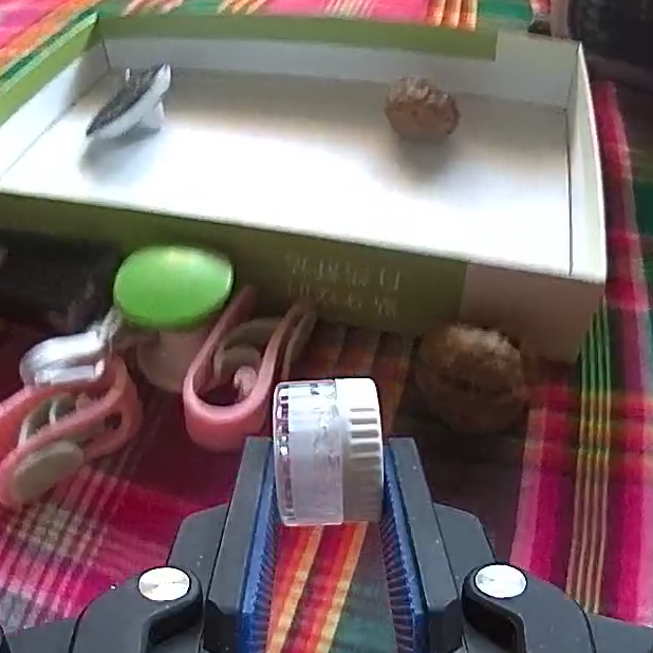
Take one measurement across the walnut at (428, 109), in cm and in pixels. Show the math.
Real size ~ 2.9 cm
Edges: (385, 109), (458, 109)
Size in the image = 458 - 385 = 73 px
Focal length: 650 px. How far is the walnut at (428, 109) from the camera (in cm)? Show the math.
Depth = focal length * real size / size in the image = 650 * 2.9 / 73 = 25.8 cm
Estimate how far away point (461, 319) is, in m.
0.18
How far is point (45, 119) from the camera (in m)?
0.28
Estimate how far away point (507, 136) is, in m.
0.26
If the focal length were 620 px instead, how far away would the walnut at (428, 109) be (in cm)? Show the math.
Depth = focal length * real size / size in the image = 620 * 2.9 / 73 = 24.6 cm
